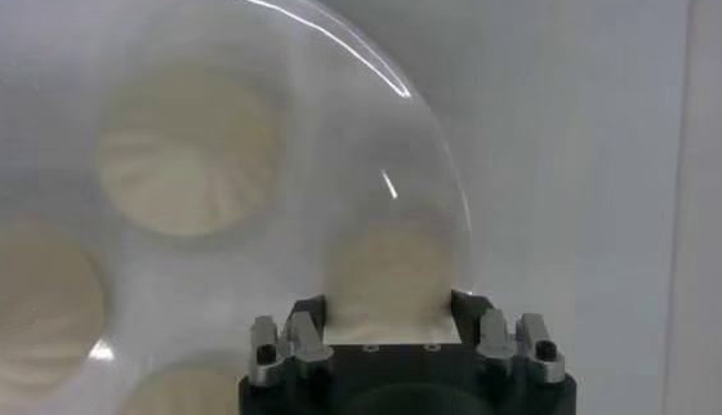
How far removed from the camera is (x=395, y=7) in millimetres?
249

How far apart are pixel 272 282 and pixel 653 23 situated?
0.338 m

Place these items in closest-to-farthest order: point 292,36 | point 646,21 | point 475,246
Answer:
1. point 292,36
2. point 475,246
3. point 646,21

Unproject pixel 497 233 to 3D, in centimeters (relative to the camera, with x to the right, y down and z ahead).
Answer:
(9.0, 1.8, 28.0)

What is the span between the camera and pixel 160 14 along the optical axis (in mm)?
227

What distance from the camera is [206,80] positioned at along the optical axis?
0.231 m

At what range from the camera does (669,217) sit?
336 millimetres

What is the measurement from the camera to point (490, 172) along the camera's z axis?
276 mm

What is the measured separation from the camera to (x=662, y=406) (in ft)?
1.149

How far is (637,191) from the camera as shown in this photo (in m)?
0.322

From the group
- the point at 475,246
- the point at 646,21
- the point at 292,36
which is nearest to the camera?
the point at 292,36

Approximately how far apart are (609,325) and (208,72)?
1.093ft

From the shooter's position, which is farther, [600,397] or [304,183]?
[600,397]

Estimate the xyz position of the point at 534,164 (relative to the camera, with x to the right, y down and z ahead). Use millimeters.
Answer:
(119, -30, 288)

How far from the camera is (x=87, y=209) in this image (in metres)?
0.230

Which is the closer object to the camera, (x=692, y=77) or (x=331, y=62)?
(x=331, y=62)

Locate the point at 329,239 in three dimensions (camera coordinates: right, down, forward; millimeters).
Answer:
(-18, 18, 246)

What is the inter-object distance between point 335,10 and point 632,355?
0.340 metres

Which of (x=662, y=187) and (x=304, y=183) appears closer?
(x=304, y=183)

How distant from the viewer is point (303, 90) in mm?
240

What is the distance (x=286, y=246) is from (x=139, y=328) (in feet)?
0.301

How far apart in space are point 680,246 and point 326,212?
301 millimetres

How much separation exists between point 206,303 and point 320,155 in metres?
0.106
